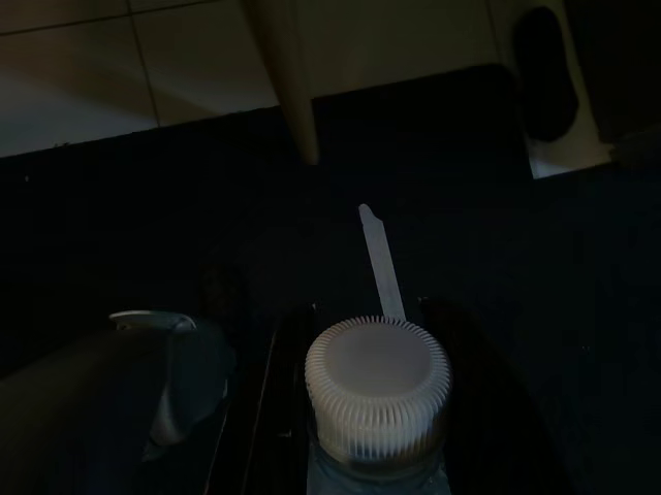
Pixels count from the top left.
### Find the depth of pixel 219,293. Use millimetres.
about 609 mm

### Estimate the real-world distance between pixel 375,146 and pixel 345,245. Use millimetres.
about 158 mm

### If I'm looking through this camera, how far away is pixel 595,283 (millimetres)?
about 665 mm

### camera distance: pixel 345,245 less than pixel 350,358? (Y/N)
N

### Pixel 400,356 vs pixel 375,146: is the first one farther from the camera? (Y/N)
N

